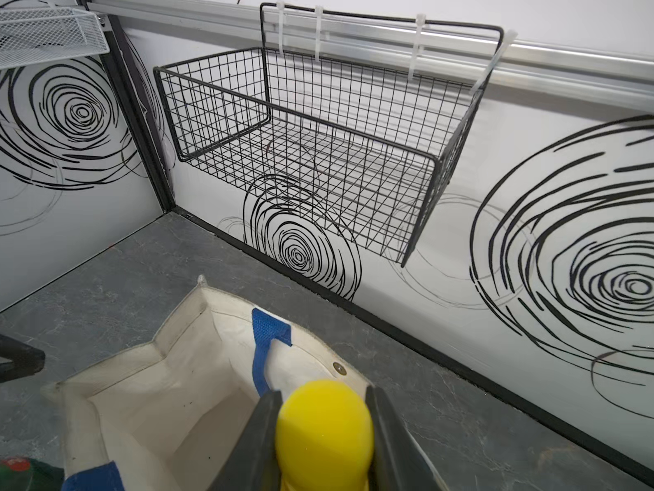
Find the depth of point (301, 104). (Unit: inches) Round it.
Around 15 inches

Find the depth of point (435, 120). (Unit: inches) Round it.
Around 12 inches

Find the depth of point (466, 444). (Unit: inches) Round it.
Around 16 inches

Find the depth of point (282, 379). (Unit: inches) Round it.
Around 12 inches

